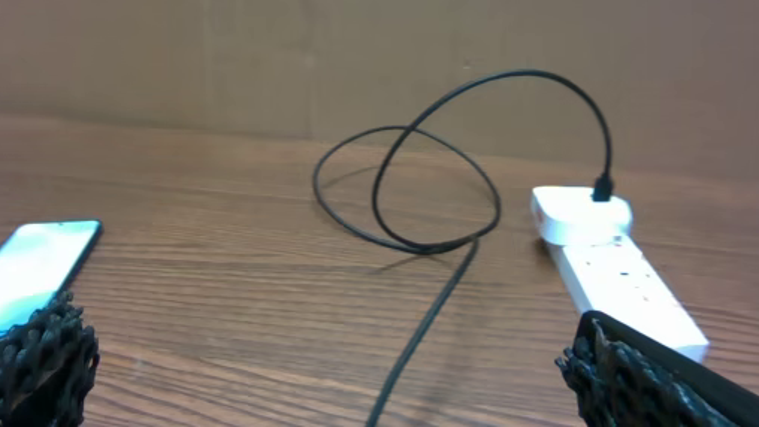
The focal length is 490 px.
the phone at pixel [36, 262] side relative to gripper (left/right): left
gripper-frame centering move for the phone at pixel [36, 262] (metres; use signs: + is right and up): [-0.25, -0.18]
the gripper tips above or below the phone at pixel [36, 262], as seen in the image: below
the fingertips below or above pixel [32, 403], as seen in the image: above
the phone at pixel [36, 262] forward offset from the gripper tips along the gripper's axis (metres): 0.25
